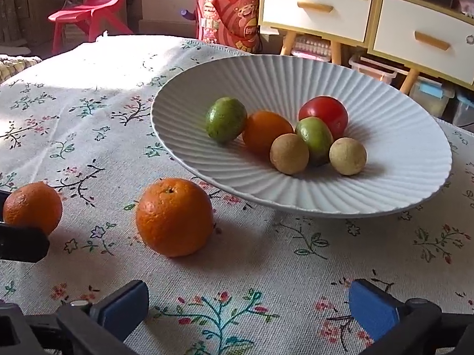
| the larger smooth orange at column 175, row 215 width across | 0.04 m |
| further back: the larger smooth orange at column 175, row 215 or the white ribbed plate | the white ribbed plate |
